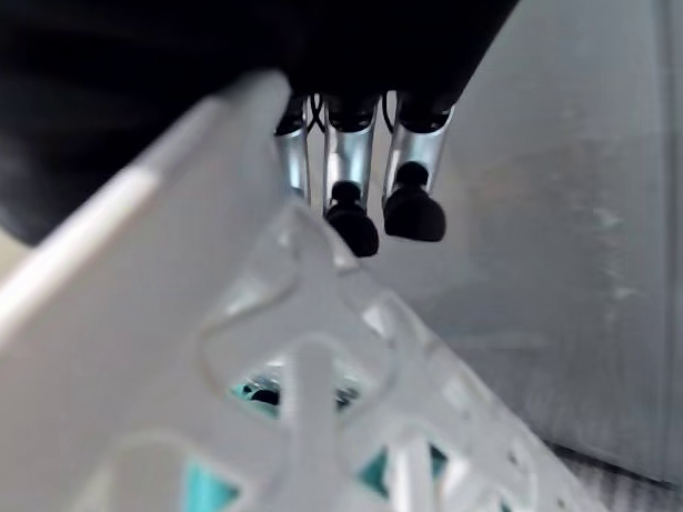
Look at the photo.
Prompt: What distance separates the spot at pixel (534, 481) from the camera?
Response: 0.099 meters.

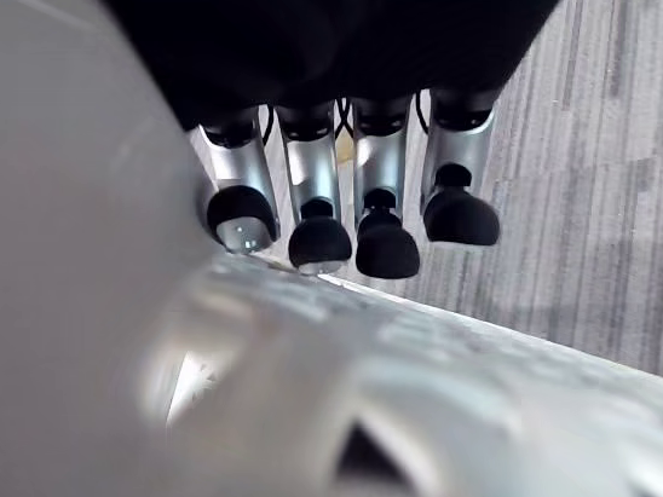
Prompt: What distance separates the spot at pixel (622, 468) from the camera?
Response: 0.105 meters.

